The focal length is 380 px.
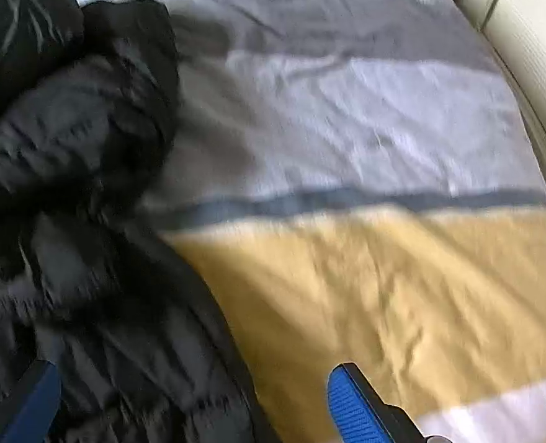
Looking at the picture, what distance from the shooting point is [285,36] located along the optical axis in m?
0.418

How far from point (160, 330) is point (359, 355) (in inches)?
5.86

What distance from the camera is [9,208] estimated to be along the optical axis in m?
0.244

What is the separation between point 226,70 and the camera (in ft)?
1.237

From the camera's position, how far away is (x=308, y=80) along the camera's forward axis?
15.24 inches

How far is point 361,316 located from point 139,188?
0.663 feet

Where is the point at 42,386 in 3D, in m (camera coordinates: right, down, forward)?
(-0.061, 0.044, 0.083)

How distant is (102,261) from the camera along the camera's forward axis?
0.224m

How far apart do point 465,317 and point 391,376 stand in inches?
3.44

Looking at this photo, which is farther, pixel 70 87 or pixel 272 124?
pixel 272 124

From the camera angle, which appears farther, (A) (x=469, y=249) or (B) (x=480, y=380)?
(A) (x=469, y=249)

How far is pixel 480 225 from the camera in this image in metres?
0.339

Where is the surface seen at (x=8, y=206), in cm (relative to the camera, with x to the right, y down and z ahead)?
(-19.9, -1.6, 24.3)

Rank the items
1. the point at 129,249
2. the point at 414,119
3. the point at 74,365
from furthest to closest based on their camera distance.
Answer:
the point at 414,119 → the point at 129,249 → the point at 74,365

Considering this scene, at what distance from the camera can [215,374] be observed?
215 millimetres

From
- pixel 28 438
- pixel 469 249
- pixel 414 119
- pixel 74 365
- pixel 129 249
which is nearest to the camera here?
pixel 28 438

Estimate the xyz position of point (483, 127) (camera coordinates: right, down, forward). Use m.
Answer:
(0.254, -0.114, 0.398)

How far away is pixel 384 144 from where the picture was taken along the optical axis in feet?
1.193

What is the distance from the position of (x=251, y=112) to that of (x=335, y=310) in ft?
0.644

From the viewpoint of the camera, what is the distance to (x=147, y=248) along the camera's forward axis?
258 mm

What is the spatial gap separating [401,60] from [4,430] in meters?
0.492

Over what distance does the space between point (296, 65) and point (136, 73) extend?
17.7cm

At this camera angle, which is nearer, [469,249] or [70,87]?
[70,87]
